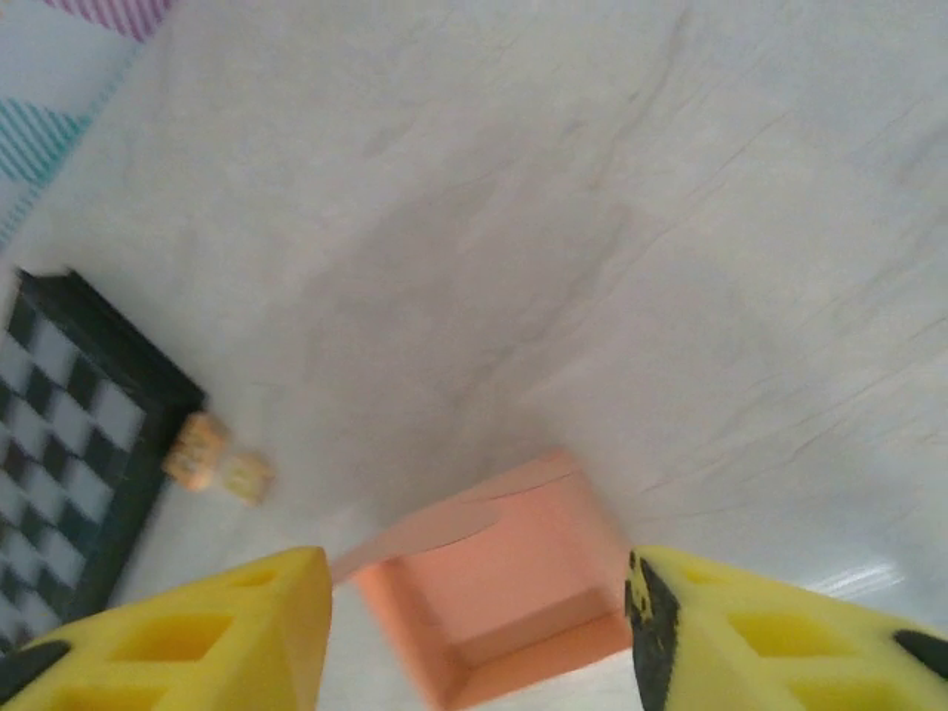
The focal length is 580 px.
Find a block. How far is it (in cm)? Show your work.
Pixel: (199, 452)
Edge pixels: (177, 440), (218, 461)
Apparent size = sqrt((218 - 177)^2 + (461 - 440)^2) = 46 px
Physical size: about 3.7 cm
Depth = focal length * physical size / apparent size = 580 * 3.7 / 46 = 46.7 cm
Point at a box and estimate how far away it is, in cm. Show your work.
Pixel: (511, 585)
Edge pixels: (390, 640), (623, 535)
Apparent size = sqrt((623 - 390)^2 + (640 - 535)^2) = 256 px
Physical size: about 16.0 cm
Depth = focal length * physical size / apparent size = 580 * 16.0 / 256 = 36.2 cm
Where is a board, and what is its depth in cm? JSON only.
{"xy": [59, 431], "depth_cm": 46.2}
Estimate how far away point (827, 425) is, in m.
0.284
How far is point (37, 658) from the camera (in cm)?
6.1
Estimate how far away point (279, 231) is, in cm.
39.8
